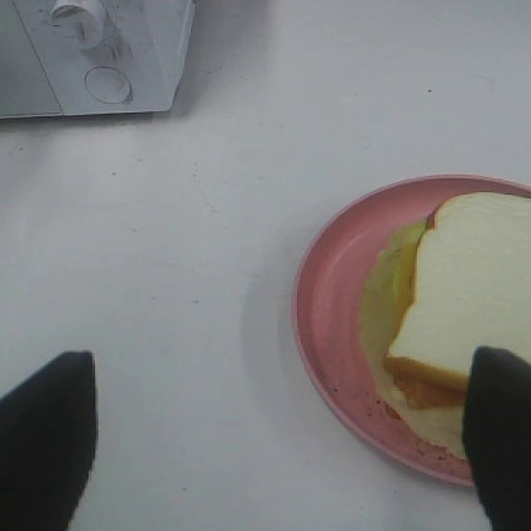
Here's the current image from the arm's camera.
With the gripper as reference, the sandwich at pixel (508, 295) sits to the right.
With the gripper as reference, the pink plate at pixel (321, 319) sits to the right.
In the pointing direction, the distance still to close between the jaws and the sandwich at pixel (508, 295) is 20.9 cm.
